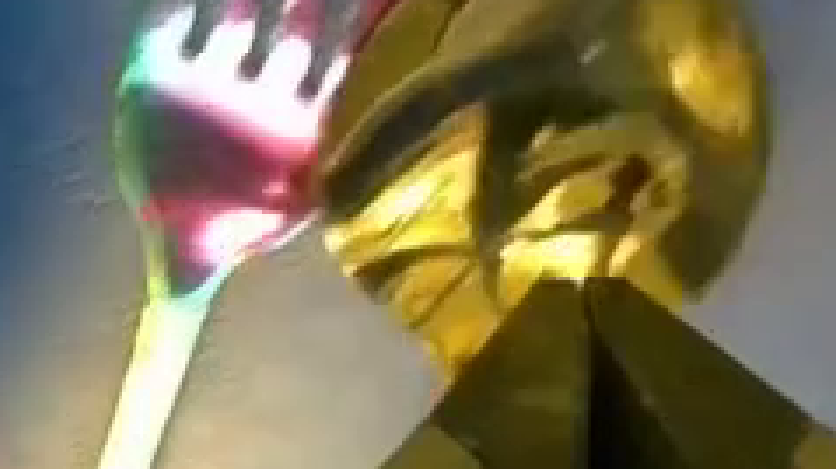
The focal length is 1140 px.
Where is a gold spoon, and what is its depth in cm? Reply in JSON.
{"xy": [547, 141], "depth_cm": 10.6}
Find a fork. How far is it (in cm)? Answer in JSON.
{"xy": [257, 19], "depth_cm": 11.0}
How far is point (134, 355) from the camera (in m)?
0.134
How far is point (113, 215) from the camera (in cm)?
12.3
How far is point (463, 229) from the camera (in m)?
0.110
